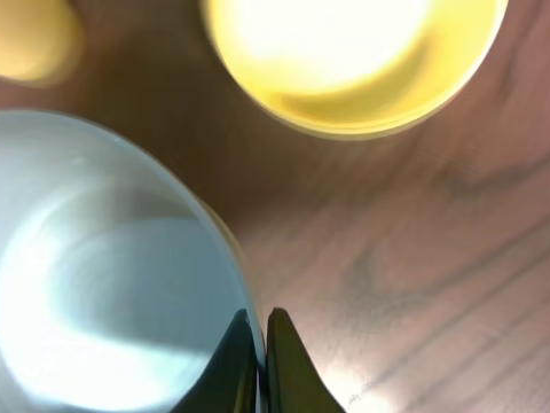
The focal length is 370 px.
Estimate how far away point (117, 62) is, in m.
0.223
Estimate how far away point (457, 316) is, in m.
0.191
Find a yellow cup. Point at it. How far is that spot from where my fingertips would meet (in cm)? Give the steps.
Where the fingertips would meet: at (257, 341), depth ~ 9.5 cm
Yellow cup: at (413, 56), depth ~ 19.5 cm
Forward = object depth - fingertip depth = 19.5 - 9.5 = 10.0 cm
Right of the fingertips ~ 8.2 cm
Down from the fingertips ~ -11.3 cm
Straight-line distance = sqrt(forward**2 + right**2 + down**2) = sqrt(10.0**2 + 8.2**2 + (-11.3)**2) = 17.2 cm
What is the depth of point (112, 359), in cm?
13.2
